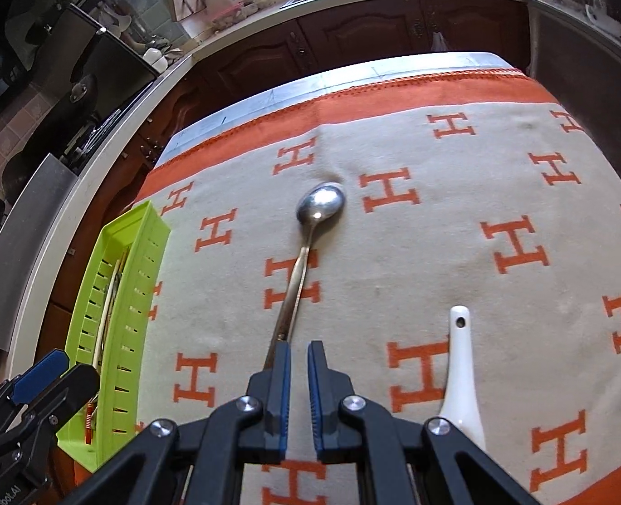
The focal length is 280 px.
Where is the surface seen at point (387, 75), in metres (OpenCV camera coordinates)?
(0.117, -0.268, 0.344)

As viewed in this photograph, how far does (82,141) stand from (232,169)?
632 mm

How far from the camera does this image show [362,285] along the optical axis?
0.188 m

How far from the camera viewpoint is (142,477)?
1.58 inches

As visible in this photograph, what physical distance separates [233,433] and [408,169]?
234 mm

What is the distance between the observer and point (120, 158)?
452 mm

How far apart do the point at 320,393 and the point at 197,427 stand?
4.1cm

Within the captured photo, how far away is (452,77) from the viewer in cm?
29.1

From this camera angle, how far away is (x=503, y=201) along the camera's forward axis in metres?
0.181

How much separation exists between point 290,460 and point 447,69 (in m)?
0.493

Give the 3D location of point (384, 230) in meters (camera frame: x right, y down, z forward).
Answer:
(0.056, -0.017, 0.206)

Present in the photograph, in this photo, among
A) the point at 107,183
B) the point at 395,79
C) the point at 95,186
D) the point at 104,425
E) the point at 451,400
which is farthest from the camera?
the point at 107,183

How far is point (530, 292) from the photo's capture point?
5.57 inches

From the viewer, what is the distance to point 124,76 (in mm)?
613

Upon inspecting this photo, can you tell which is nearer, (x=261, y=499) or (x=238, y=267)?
(x=261, y=499)

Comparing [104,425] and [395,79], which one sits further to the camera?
[395,79]

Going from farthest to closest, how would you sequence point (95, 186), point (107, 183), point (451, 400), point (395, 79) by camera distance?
point (107, 183)
point (95, 186)
point (395, 79)
point (451, 400)

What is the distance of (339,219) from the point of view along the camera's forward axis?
0.738ft

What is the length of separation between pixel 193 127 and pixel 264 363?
1.619 ft

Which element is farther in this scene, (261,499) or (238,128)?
(238,128)

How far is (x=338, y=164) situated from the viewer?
262 millimetres

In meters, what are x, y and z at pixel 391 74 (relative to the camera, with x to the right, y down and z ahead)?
(0.123, -0.271, 0.343)

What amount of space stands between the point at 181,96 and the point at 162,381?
76.1 centimetres
